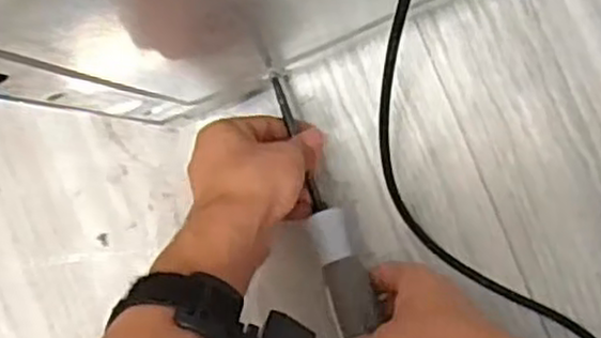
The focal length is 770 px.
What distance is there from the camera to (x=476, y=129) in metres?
0.52

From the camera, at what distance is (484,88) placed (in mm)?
520

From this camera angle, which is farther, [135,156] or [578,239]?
[135,156]

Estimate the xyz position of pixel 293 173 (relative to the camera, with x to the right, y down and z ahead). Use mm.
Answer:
(-4, 3, 452)

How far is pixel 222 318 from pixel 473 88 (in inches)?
9.63

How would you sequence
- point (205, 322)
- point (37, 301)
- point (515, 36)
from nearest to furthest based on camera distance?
point (205, 322) < point (515, 36) < point (37, 301)

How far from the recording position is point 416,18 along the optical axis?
52.6cm

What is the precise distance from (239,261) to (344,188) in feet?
0.46

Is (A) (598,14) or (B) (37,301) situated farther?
(B) (37,301)

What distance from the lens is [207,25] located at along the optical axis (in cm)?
50.6

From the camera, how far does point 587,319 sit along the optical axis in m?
0.51

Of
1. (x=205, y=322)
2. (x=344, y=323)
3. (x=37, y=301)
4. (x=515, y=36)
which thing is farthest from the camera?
(x=37, y=301)

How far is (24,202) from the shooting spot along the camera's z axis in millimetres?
578

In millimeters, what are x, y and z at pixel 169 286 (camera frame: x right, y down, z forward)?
(-64, 58, 380)

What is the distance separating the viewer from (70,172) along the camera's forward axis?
569 mm

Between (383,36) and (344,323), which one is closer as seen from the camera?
(344,323)

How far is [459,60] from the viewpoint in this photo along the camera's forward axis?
523mm

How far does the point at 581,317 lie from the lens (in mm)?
507

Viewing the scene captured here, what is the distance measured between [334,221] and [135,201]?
15.4cm

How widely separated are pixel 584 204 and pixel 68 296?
0.37 m

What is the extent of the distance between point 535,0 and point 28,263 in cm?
40.6

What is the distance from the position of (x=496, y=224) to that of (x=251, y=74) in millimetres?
194

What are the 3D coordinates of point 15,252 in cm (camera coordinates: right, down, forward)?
(-21.1, 6.3, 57.9)
